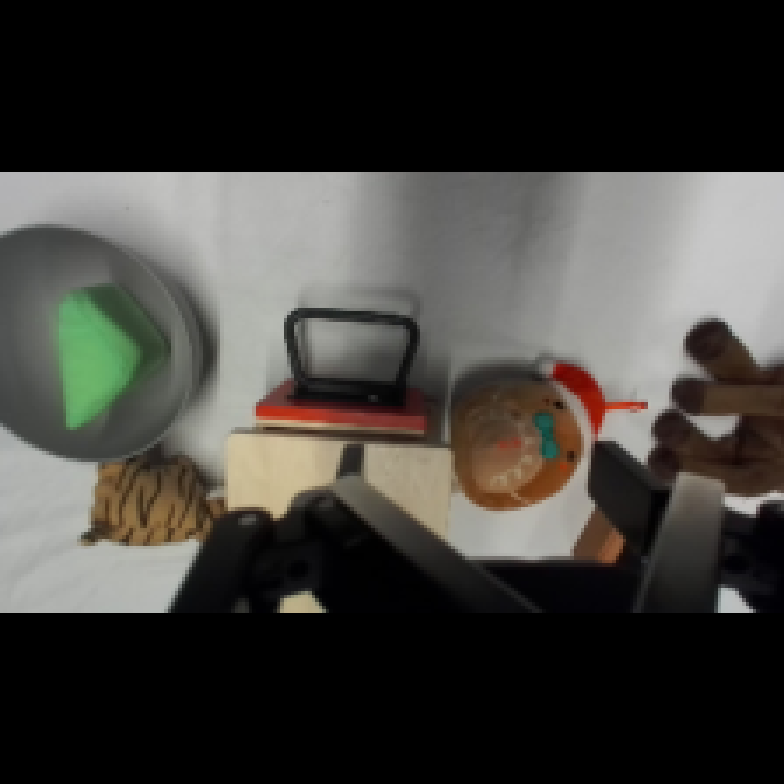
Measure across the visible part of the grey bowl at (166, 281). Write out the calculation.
Actual span ≈ 17.7 cm
Opposite edges: (104, 460), (105, 239)
Span in the image = sqrt((105 - 104)^2 + (460 - 239)^2) = 221 px
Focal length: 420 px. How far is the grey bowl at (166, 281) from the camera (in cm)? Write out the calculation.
Depth = focal length * actual span / span in the image = 420 * 17.7 / 221 = 33.6 cm
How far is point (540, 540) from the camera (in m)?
0.43
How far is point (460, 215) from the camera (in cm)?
34.6
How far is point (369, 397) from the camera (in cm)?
32.1
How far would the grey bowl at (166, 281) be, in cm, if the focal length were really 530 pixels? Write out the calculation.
Depth = focal length * actual span / span in the image = 530 * 17.7 / 221 = 42.4 cm
